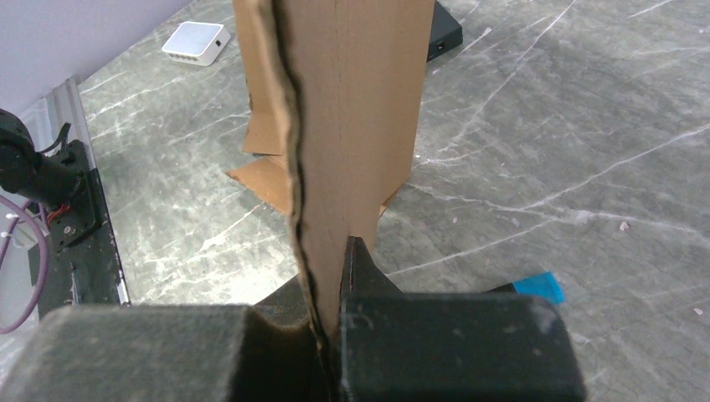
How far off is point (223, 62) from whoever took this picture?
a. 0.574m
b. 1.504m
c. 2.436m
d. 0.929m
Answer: a
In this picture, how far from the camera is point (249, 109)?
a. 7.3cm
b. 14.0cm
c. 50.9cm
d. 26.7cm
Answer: c
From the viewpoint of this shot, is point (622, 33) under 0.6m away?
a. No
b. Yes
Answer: b
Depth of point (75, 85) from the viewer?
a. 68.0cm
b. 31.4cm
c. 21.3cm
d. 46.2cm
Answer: a
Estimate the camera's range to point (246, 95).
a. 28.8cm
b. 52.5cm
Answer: b
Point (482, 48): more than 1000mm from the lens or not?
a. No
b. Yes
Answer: a
